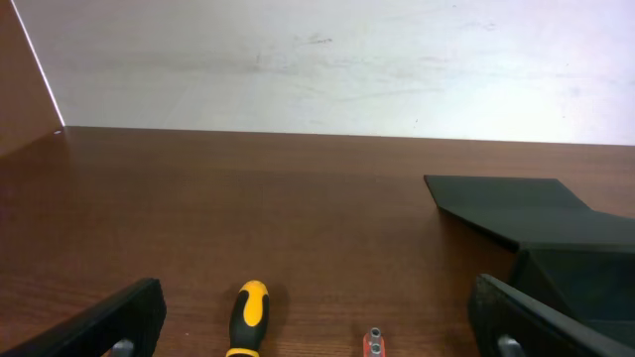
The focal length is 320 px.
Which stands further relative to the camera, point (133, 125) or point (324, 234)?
point (133, 125)

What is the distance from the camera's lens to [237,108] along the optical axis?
0.609 m

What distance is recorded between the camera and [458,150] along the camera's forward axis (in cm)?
57.8

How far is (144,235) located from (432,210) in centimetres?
35.3

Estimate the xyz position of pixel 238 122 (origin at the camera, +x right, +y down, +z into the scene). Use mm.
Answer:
(-155, -110, 623)

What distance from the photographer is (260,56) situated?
1.840 feet

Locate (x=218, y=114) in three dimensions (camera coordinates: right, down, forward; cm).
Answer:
(-19.1, -12.4, 61.6)

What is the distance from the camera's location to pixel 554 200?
0.443 meters

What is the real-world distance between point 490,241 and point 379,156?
0.235m

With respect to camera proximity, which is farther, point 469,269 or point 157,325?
point 469,269

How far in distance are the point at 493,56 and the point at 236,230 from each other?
1.653 ft

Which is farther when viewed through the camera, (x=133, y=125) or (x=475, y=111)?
(x=133, y=125)

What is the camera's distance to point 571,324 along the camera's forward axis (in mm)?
63

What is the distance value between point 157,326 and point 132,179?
0.447 metres

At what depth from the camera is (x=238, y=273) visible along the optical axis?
324 mm

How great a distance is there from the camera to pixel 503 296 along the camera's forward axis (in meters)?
0.079

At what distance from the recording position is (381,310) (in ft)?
0.947

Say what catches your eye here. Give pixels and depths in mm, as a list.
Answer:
- yellow-and-black screwdriver (248, 316): 245 mm
